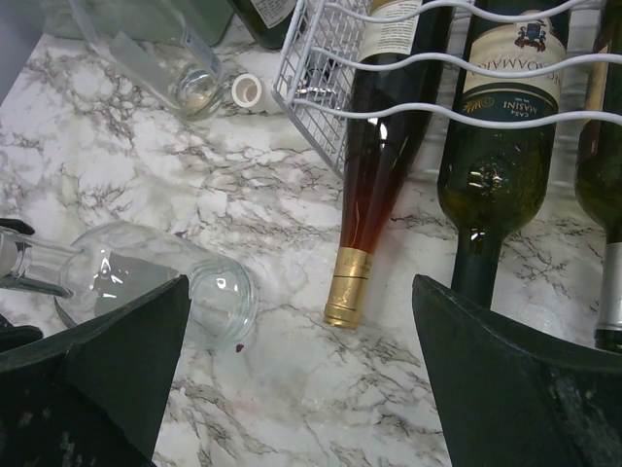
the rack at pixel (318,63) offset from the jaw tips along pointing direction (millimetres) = 314
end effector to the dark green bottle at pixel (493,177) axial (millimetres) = 115
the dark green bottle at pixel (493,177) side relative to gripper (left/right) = right
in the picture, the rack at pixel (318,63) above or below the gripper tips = above
